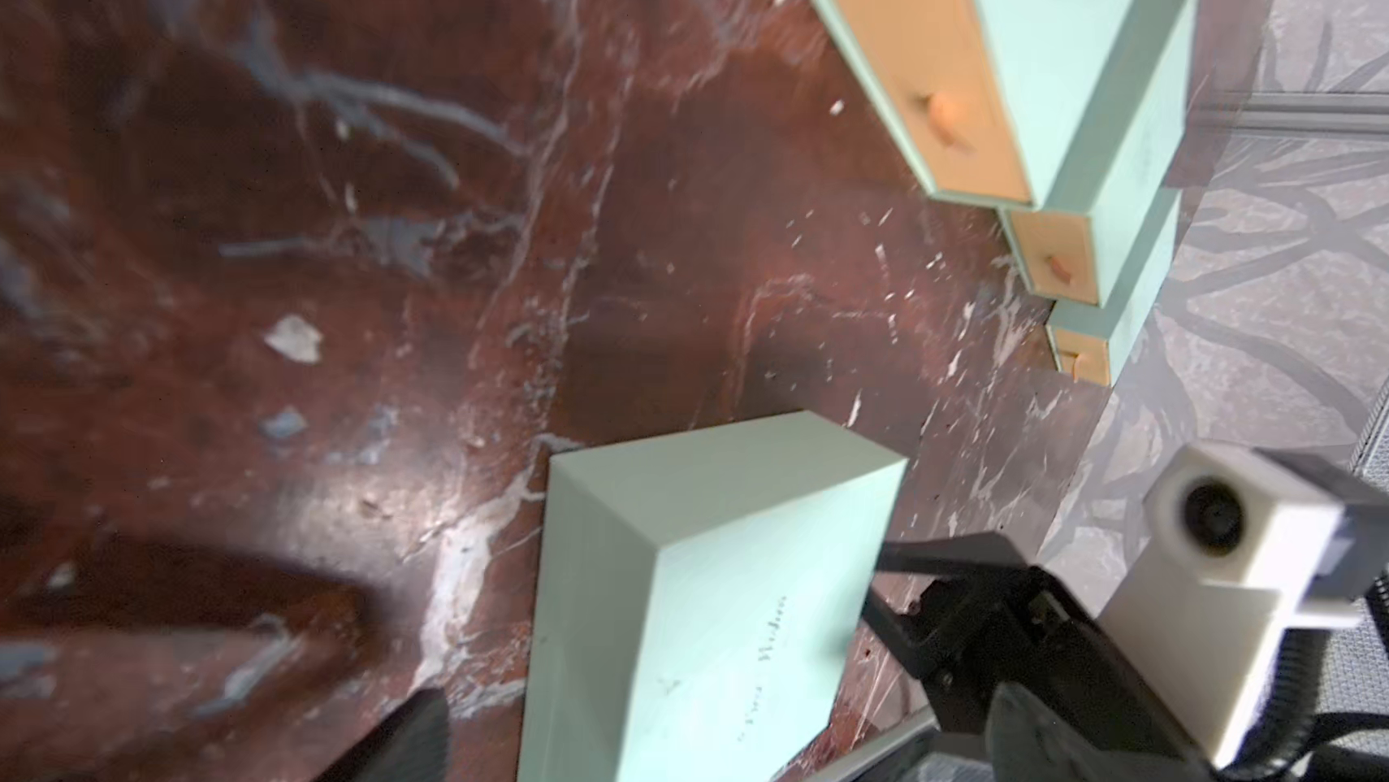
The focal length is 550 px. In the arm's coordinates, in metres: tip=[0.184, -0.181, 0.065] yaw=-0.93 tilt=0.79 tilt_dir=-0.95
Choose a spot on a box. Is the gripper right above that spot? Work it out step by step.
Box: at (681, 636)
Where the gripper would land: (670, 668)
Gap right in the picture ≈ 0.004 m
Gap up in the picture ≈ 0.005 m
Picture right, in the arm's axes = (cos(yaw), sin(yaw)) = (cos(-0.93), sin(-0.93)) = (0.598, -0.802)
Picture up, in the arm's axes = (-sin(yaw), cos(yaw)) = (0.802, 0.598)
Move = gap right · picture right + gap up · picture up = 0.004 · (0.598, -0.802) + 0.005 · (0.802, 0.598) = (0.006, 0.000) m
New position = tip + move = (0.184, -0.181) + (0.006, 0.000) = (0.190, -0.181) m
Length of the move = √(0.006² + 0.000²) = 0.006 m
Lined up (within 0.02 m)? 0.006 < 0.02, so yes
